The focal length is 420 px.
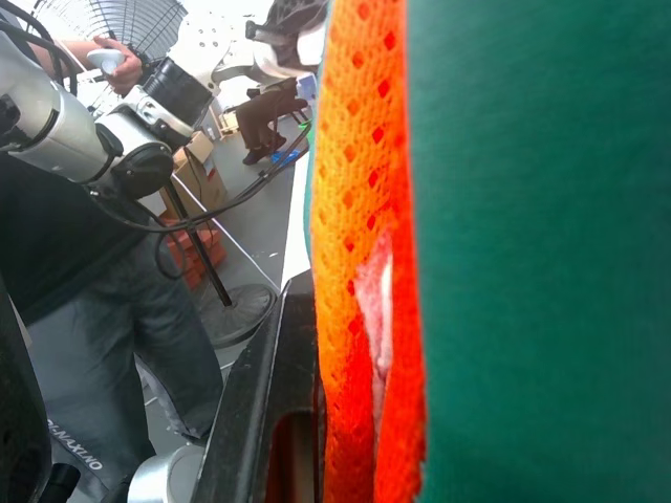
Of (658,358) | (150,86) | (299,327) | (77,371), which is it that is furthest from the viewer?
(77,371)

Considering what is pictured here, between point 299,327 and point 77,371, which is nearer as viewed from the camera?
point 299,327

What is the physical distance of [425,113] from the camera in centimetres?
5.3

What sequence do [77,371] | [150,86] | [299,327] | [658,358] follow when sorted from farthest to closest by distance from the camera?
1. [77,371]
2. [150,86]
3. [299,327]
4. [658,358]

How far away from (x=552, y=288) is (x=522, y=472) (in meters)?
0.02

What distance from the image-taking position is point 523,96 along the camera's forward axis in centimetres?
4.8

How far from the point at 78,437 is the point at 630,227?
2.630 ft

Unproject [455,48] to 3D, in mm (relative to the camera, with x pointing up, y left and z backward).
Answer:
(24, -15, -49)

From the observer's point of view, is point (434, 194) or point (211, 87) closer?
point (434, 194)

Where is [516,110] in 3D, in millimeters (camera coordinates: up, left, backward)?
(17, -22, -48)

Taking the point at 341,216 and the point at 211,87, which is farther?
the point at 211,87

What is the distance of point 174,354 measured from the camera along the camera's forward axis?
2.724 feet

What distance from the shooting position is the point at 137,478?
34.9 cm

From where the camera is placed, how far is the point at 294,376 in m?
0.06

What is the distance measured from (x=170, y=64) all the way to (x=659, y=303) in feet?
1.26

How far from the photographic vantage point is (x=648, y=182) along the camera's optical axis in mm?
45

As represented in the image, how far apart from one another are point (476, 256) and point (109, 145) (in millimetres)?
359

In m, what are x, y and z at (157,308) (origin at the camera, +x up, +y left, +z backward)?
(-0.106, 0.318, -0.762)

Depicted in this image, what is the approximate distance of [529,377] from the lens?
5.0 cm

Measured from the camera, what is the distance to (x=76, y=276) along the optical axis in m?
0.59

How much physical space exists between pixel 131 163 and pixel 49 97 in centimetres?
8.0

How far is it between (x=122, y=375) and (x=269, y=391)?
738 mm

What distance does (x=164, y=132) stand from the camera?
36.1 centimetres
